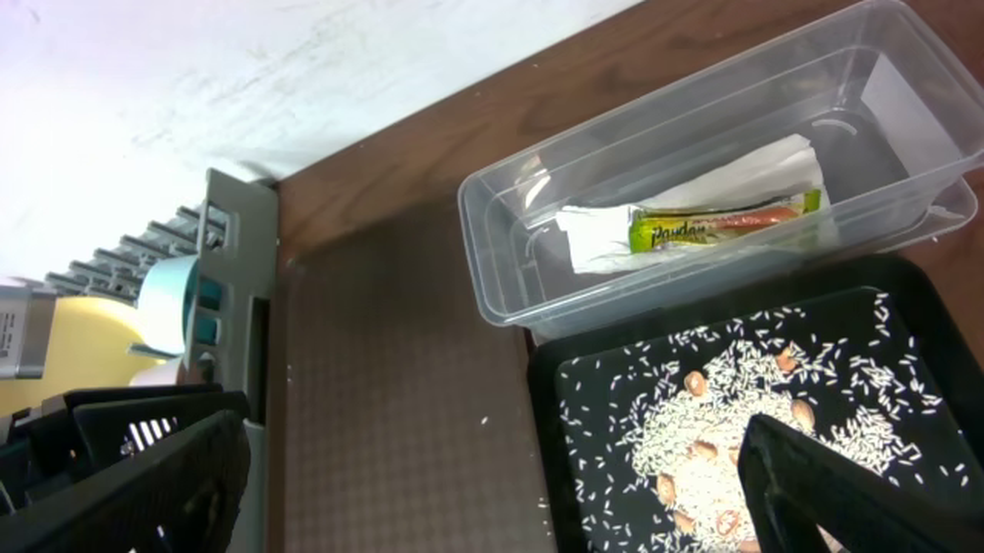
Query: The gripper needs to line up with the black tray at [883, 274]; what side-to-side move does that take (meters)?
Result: 0.268 right
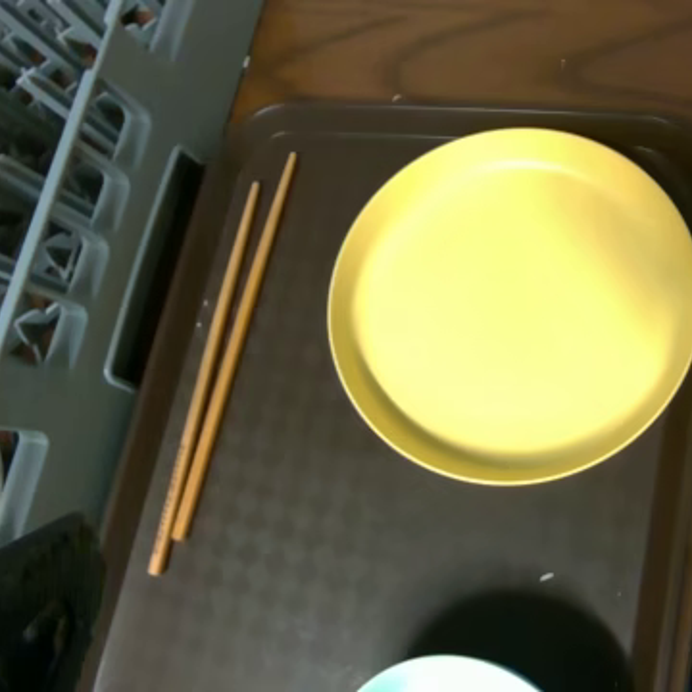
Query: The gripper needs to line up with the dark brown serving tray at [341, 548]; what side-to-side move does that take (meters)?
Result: 0.033 left
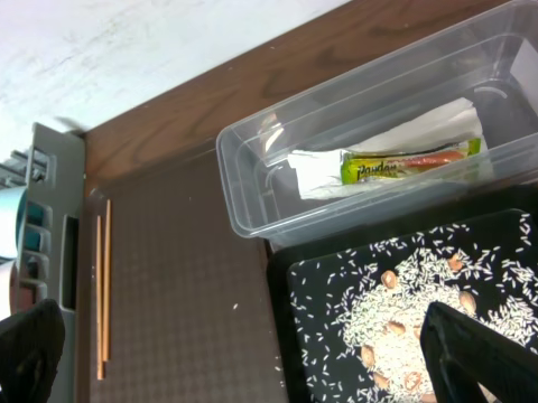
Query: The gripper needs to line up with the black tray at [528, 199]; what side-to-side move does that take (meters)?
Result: 0.270 right
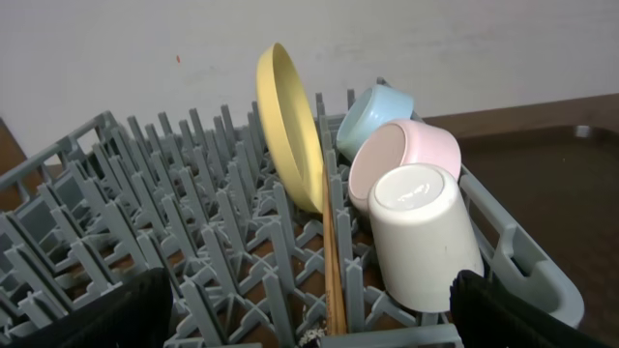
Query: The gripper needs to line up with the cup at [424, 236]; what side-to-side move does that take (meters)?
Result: 0.067 right
